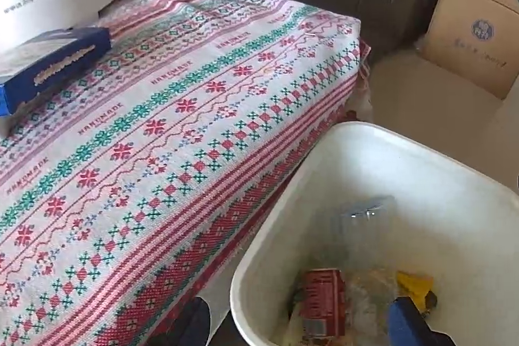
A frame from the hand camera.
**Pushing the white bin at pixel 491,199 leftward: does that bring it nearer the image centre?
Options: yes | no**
yes

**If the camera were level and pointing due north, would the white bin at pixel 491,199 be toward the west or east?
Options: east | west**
east

